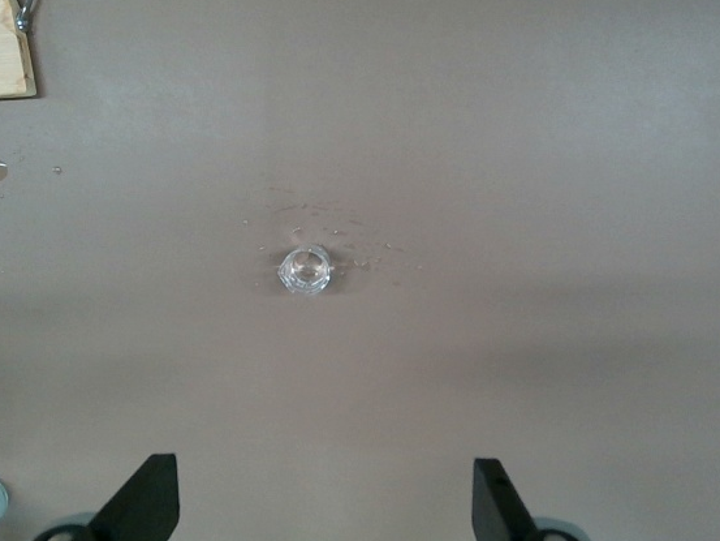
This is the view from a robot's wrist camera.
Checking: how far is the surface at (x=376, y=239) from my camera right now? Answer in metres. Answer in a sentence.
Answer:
That's 0.568 m.
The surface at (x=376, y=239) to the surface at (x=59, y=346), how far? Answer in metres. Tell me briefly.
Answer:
About 0.394 m apart.
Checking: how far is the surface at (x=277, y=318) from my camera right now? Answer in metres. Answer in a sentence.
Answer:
I'd estimate 0.585 m.
